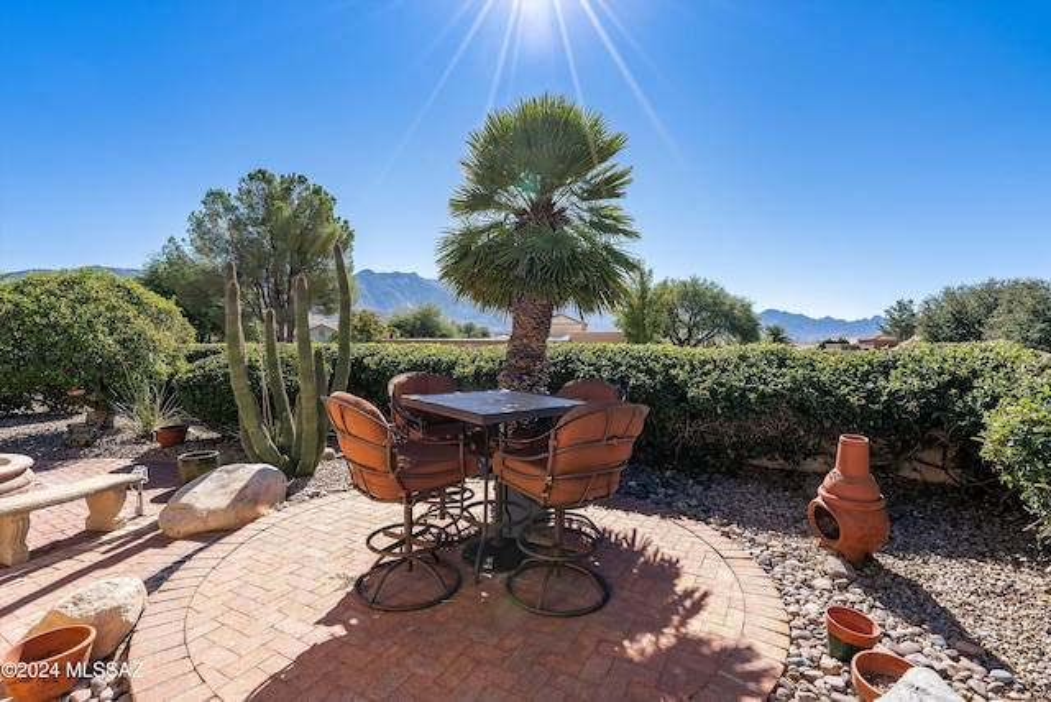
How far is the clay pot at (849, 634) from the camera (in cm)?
230.9
